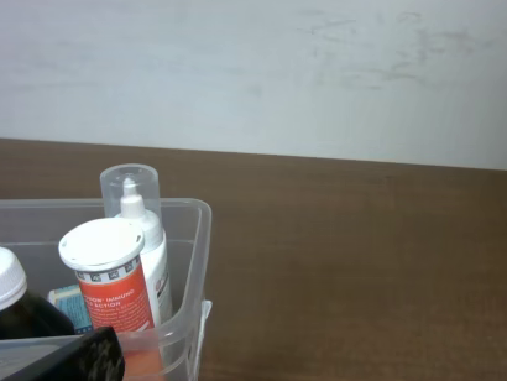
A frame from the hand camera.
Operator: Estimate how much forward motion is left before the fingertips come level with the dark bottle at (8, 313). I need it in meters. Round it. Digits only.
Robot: 0.08
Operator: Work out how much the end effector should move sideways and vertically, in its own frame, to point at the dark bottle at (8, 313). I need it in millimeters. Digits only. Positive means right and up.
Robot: -151, -61
